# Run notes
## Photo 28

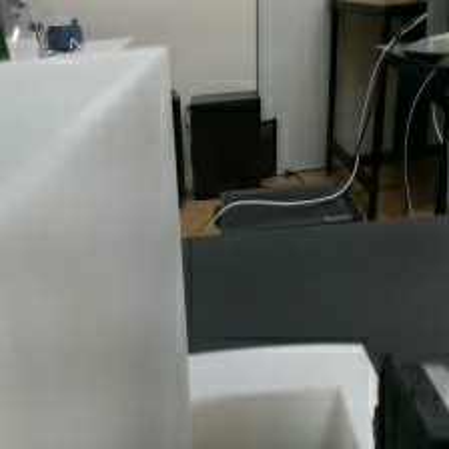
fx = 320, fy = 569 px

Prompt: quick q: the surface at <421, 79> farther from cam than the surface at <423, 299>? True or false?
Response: True

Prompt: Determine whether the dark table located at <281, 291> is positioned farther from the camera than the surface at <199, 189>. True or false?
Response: False

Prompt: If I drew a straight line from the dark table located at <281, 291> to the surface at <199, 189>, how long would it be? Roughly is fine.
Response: Around 2.51m

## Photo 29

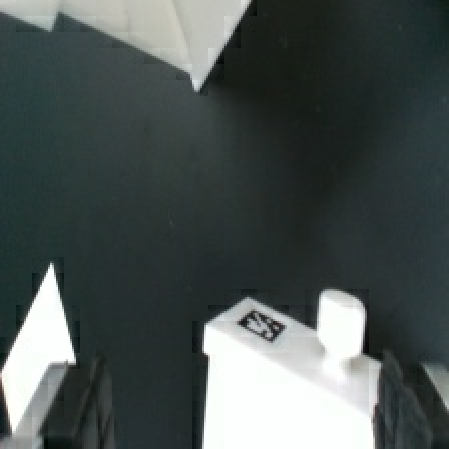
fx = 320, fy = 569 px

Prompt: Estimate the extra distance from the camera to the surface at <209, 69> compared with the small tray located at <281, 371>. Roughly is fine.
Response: Around 0.06m

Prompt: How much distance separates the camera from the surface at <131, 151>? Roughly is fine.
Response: Around 0.23m

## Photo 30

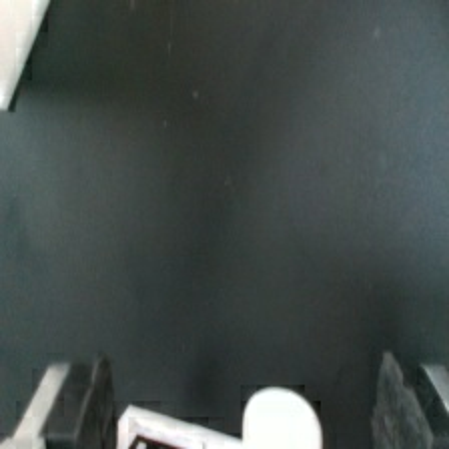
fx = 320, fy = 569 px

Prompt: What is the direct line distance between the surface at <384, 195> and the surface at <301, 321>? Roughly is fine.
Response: Around 0.03m

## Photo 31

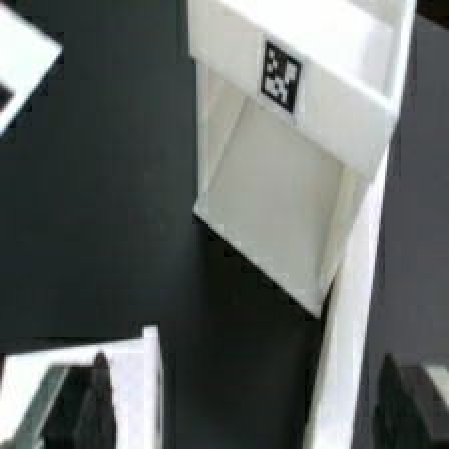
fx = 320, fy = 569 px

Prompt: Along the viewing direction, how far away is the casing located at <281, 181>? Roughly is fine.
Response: Around 0.28m

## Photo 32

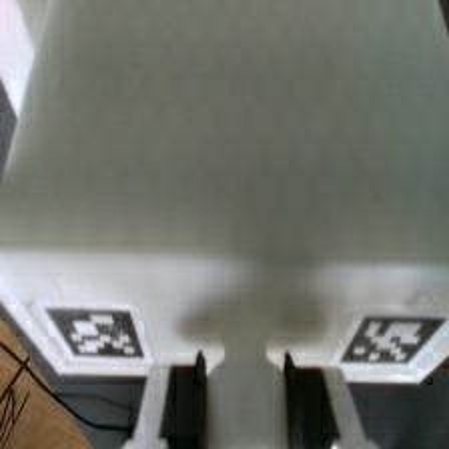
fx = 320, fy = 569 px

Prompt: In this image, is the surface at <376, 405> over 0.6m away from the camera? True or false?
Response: False

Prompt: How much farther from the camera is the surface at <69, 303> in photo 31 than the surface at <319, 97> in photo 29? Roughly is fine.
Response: 0.08m

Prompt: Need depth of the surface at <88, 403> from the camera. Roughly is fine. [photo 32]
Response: Around 0.40m

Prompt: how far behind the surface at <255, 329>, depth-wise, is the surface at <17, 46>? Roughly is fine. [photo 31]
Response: Around 0.09m

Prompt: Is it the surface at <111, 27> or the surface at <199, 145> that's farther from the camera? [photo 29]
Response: The surface at <199, 145>

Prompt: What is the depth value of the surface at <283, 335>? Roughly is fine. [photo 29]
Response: Around 0.15m

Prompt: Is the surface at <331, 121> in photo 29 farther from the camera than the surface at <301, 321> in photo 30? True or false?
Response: True

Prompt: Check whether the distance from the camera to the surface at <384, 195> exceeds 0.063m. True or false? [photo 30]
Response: True

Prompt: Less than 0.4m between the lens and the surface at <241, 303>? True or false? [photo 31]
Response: True

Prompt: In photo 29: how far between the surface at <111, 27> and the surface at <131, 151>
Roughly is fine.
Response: Around 0.09m

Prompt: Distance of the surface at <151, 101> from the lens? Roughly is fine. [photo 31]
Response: Around 0.31m

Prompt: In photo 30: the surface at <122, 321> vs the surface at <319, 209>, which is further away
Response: The surface at <122, 321>

